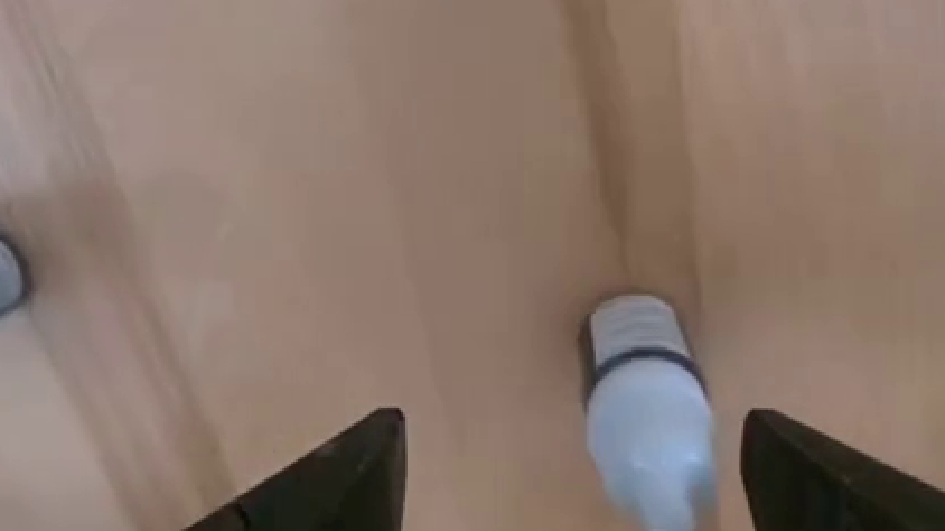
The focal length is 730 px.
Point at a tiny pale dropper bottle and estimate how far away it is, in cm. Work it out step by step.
Pixel: (643, 406)
Opposite edges: (584, 420), (712, 415)
Size in pixels = √((712 - 584)² + (420 - 415)²) = 128 px
True size ≈ 1.7 cm
Distance = focal length × true size / size in pixels = 730 × 1.7 / 128 = 9.7 cm
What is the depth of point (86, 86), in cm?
11.2
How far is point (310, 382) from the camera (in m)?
0.133
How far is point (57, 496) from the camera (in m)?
0.147
